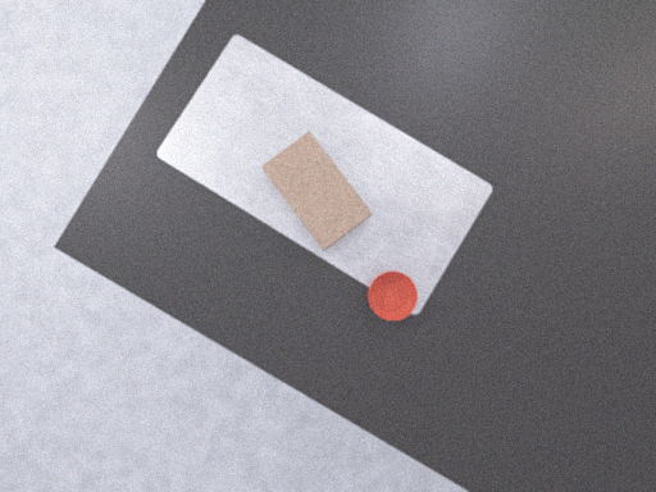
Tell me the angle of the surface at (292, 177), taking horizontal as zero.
0 degrees

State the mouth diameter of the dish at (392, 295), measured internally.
8.0 cm

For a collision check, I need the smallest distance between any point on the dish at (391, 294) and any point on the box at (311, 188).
8.9 cm

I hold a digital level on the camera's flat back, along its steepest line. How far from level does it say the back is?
4 degrees

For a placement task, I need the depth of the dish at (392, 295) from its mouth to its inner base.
1.8 cm

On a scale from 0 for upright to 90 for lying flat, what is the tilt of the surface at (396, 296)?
90 degrees

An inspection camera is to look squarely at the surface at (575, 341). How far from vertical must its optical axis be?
0 degrees

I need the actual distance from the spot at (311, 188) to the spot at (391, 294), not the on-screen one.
22.5 cm

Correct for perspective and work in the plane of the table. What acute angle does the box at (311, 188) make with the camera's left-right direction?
53 degrees

